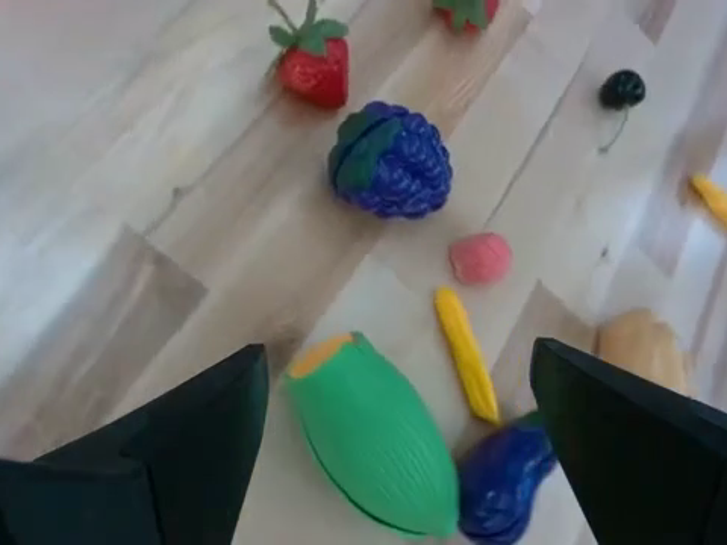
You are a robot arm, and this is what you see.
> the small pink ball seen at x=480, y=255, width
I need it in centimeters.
2.9 centimetres
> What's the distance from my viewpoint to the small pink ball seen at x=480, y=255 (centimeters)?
23.4 centimetres
